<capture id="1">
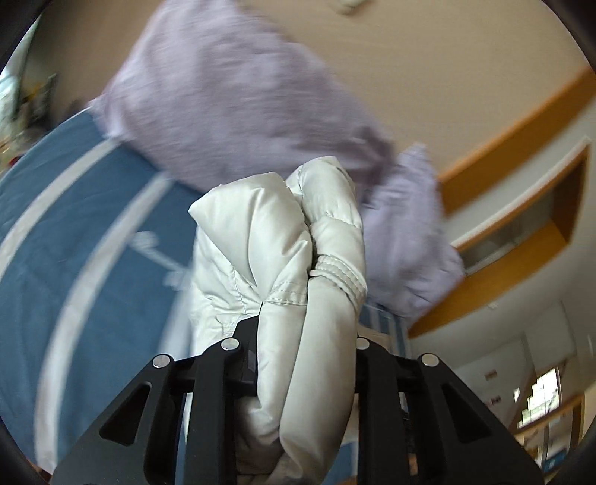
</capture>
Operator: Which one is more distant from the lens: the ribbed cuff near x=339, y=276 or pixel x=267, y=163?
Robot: pixel x=267, y=163
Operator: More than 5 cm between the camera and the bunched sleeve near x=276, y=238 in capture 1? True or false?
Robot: True
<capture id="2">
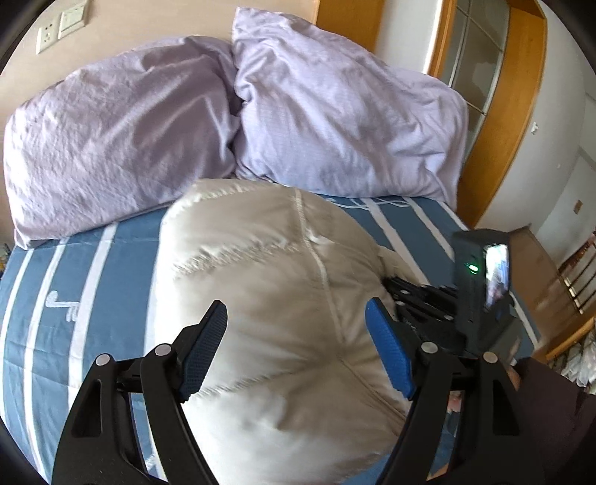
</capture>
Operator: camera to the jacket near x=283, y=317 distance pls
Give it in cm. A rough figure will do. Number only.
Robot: 14
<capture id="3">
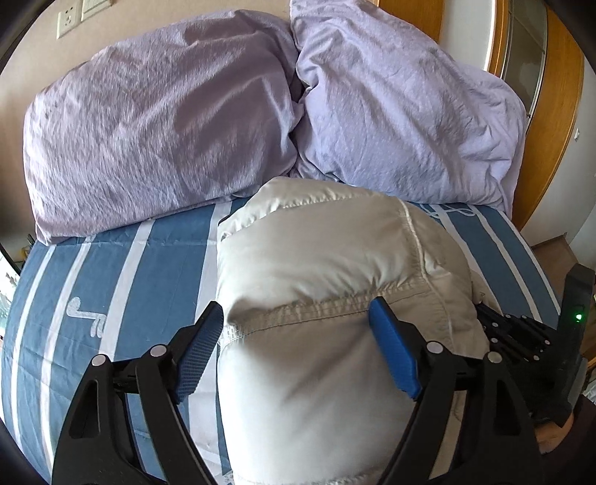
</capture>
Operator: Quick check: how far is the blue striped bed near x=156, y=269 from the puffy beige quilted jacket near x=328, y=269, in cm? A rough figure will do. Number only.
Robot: 25
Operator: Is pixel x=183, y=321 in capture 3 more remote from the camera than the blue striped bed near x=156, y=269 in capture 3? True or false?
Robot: False
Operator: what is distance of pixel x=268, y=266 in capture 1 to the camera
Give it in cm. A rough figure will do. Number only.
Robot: 9
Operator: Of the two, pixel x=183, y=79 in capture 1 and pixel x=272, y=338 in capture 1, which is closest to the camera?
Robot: pixel x=272, y=338 in capture 1
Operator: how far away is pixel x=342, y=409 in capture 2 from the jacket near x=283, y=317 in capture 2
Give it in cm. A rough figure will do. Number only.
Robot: 7
